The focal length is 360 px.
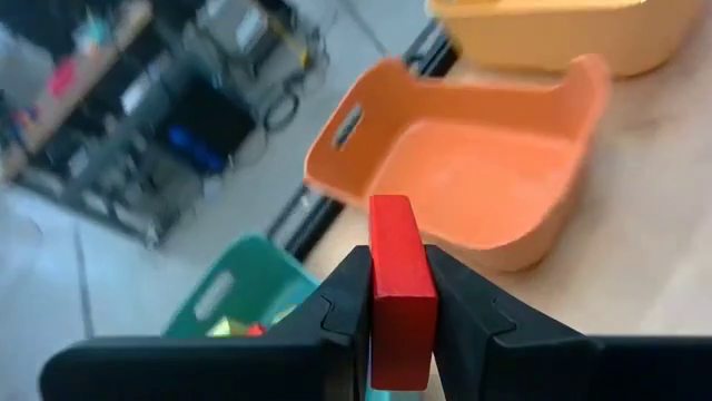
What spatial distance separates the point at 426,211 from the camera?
319mm

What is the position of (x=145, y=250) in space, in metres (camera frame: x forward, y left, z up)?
(2.375, 1.420, -0.306)

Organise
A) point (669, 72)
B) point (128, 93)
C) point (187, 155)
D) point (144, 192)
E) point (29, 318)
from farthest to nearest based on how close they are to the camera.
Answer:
point (29, 318)
point (144, 192)
point (187, 155)
point (128, 93)
point (669, 72)

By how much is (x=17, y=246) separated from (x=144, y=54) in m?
2.701

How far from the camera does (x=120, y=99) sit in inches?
75.71

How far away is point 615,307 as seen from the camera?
216 millimetres

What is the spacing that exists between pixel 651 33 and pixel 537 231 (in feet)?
0.549

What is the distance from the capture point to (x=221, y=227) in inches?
80.24

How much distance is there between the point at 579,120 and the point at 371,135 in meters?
0.178

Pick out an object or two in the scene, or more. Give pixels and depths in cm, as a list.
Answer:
- red block [397, 292]: 8.5 cm

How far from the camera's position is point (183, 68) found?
2.014 m

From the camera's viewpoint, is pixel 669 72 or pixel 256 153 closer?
pixel 669 72

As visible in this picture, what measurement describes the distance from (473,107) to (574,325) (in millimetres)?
187

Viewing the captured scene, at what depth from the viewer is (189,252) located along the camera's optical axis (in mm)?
2089

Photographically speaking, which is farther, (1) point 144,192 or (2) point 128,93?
(1) point 144,192

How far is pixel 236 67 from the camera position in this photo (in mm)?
2789

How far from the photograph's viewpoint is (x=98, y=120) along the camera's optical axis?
190.9 cm

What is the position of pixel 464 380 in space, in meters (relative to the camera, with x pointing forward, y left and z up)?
(0.066, -0.020, -0.033)
